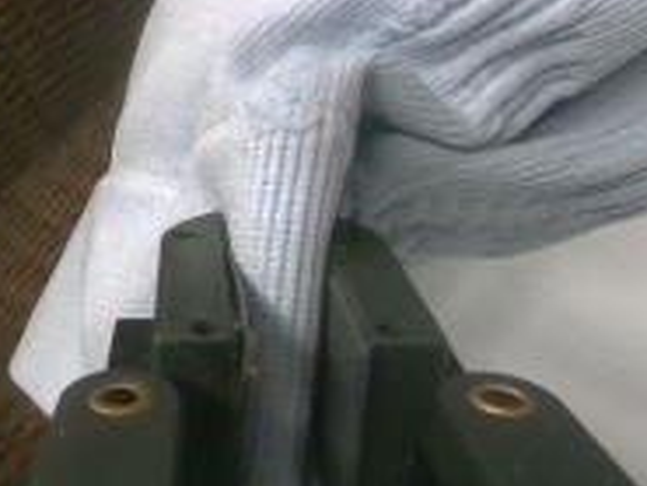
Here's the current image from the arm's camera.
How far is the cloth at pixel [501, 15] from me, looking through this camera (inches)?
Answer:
~3.7 inches
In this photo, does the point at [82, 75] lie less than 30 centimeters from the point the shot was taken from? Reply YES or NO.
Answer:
NO
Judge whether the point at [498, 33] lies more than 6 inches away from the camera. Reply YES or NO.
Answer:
NO
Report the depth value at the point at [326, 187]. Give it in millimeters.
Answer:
~92 millimeters
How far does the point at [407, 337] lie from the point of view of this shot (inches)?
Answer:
~3.0 inches
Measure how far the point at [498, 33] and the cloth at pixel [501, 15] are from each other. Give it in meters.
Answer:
~0.002 meters
